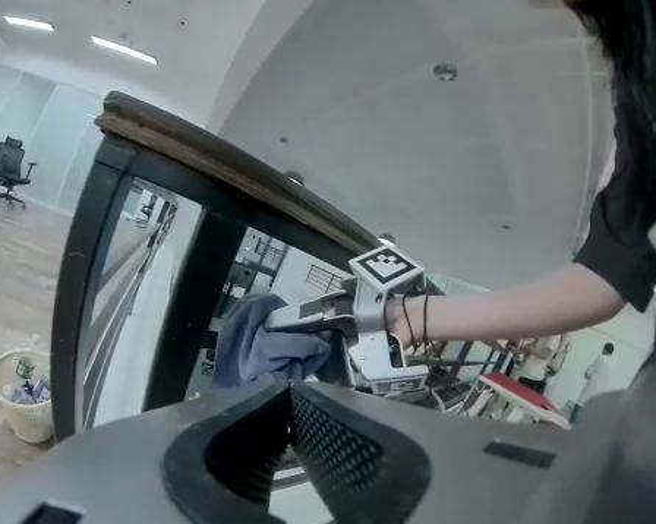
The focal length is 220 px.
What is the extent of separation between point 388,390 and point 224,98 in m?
2.848

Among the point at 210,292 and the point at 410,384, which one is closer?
the point at 410,384

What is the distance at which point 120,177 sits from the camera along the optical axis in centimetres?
17.4

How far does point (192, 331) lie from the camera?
261 millimetres

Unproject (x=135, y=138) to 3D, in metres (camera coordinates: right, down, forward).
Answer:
(-0.201, -0.140, 0.167)

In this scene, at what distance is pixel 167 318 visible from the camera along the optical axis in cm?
23.9

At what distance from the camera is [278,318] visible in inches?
10.51

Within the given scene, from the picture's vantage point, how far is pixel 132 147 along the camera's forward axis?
17.1 centimetres

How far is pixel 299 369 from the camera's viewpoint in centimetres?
24.7

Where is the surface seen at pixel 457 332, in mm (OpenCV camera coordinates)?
(161, 85, 253)

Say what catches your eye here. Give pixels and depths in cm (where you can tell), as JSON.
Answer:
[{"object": "cloth", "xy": [255, 343], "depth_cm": 24.8}, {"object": "handrail", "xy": [211, 157], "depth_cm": 22.3}, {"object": "small bin", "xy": [25, 395]}]

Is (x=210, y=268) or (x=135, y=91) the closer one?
(x=210, y=268)

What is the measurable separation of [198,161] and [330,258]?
0.862ft

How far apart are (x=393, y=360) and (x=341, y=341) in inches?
2.73

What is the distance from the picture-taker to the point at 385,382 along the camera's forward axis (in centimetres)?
21.4

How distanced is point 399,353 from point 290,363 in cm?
12.5

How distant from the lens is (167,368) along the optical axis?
0.809 feet
